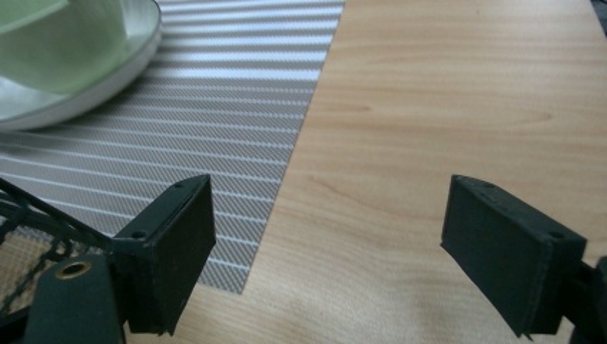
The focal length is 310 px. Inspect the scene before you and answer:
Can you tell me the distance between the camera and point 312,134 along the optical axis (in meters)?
0.194

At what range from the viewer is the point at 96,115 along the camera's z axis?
0.249 meters

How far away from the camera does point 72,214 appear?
192 mm

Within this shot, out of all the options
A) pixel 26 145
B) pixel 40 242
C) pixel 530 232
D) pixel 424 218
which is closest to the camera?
pixel 530 232

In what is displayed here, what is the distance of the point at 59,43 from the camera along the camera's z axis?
0.215 metres

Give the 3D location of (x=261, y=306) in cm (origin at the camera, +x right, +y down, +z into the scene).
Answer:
(-1.8, 6.0, 14.0)

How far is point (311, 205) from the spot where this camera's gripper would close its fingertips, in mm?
53

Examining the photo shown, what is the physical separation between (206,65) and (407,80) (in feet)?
0.536

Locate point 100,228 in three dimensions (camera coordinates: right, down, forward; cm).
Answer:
(-11.8, 3.3, 18.2)

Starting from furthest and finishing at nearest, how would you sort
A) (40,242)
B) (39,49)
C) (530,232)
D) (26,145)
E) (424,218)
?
1. (26,145)
2. (39,49)
3. (40,242)
4. (424,218)
5. (530,232)

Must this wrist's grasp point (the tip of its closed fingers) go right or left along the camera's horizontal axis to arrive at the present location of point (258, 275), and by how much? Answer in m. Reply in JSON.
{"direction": "left", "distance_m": 0.030}

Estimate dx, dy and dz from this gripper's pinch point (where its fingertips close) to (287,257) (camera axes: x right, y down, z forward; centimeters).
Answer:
(-1.6, 3.3, 3.8)

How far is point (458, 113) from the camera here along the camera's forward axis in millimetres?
182

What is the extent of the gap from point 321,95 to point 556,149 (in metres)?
0.136

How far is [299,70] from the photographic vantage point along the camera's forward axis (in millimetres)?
234

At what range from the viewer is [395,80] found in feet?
0.684

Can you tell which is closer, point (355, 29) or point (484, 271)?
point (484, 271)

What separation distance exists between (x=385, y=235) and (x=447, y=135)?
0.071 m

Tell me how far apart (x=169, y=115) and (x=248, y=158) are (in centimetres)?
8.4

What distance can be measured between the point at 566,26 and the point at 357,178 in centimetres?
18.4

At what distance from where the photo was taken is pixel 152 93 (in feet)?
0.829

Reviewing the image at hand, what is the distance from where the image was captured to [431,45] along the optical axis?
8.80 inches

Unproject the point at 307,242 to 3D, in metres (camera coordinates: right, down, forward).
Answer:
(0.003, 0.035, 0.153)

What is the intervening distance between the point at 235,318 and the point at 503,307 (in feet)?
0.349

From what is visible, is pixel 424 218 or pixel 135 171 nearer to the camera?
pixel 424 218

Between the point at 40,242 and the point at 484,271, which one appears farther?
the point at 40,242

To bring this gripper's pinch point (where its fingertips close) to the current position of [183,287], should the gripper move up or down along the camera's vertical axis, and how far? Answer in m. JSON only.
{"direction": "down", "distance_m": 0.021}
